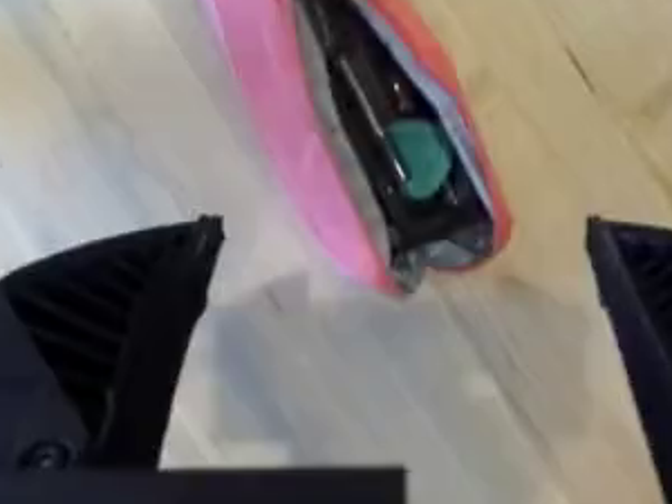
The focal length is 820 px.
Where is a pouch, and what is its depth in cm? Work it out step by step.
Pixel: (372, 99)
Endpoints: (246, 106), (429, 32)
Apparent size = √((429 - 246)² + (106 - 32)²) = 197 px
True size ≈ 9.6 cm
Depth = focal length · true size / apparent size = 820 · 9.6 / 197 = 40.0 cm
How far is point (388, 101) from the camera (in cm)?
41.2
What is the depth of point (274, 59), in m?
0.368
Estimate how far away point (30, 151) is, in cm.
42.8
